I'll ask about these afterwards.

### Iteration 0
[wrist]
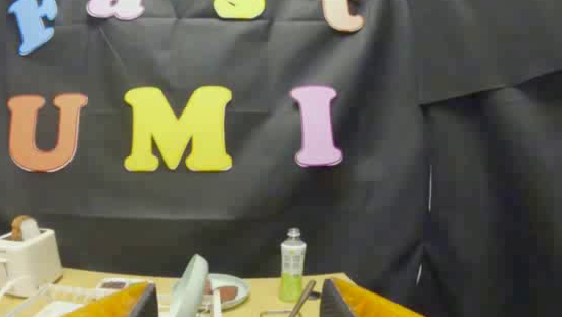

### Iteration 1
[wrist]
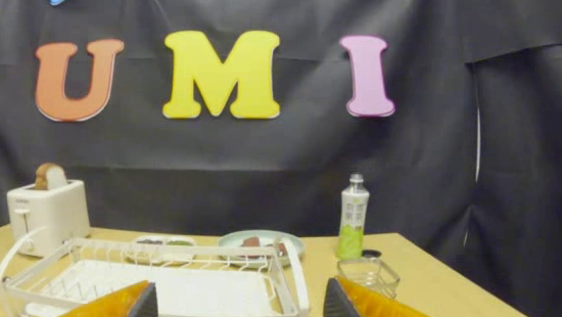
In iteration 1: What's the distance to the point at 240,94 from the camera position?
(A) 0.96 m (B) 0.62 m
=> A
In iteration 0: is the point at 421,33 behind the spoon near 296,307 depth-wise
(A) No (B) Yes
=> B
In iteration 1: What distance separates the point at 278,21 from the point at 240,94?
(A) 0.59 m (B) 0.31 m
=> B
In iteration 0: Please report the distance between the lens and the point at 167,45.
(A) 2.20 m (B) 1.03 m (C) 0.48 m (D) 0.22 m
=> B
